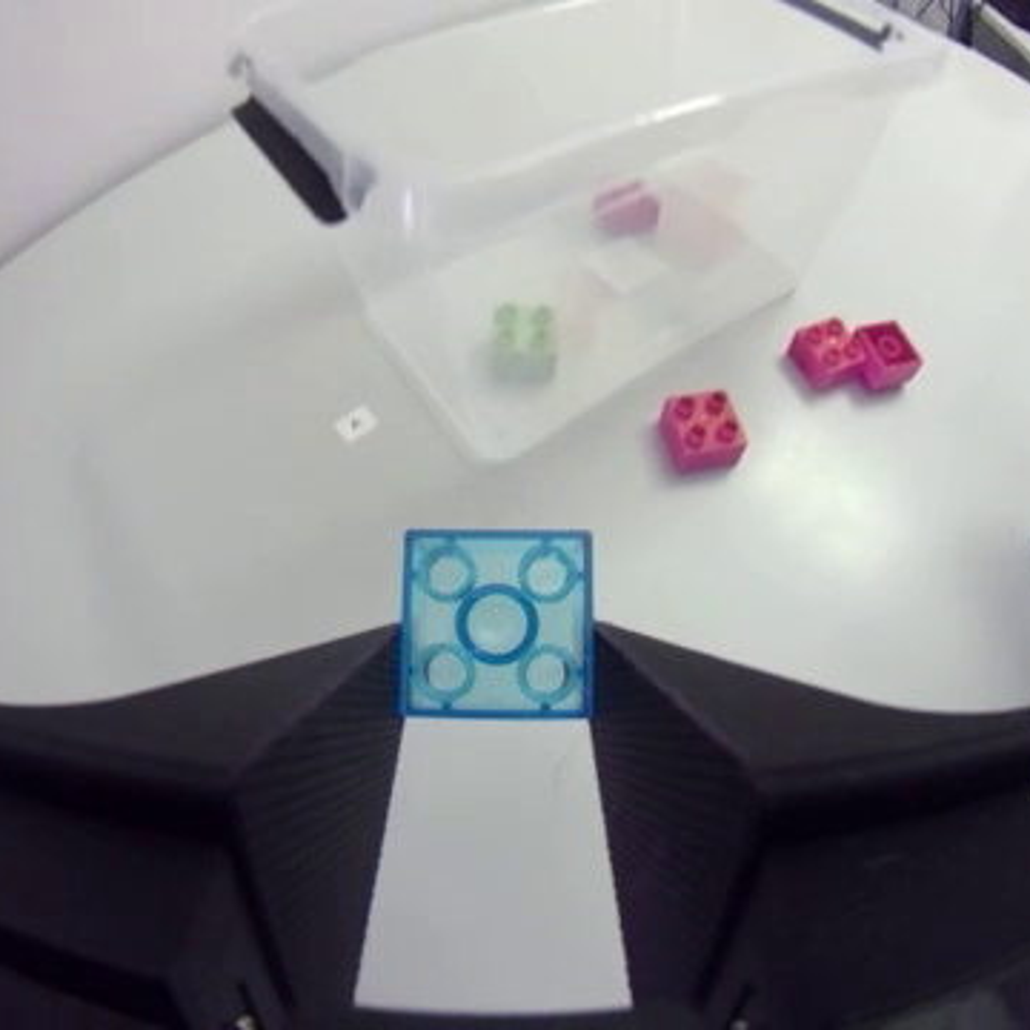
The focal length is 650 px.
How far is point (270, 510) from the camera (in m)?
0.298
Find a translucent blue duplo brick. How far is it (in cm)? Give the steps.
Pixel: (496, 628)
Endpoints: (401, 625), (593, 625)
Size in pixels = 593 - 401 = 192 px
True size ≈ 3.1 cm
Depth = focal length * true size / size in pixels = 650 * 3.1 / 192 = 10.5 cm
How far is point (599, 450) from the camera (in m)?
0.303
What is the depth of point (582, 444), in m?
0.305
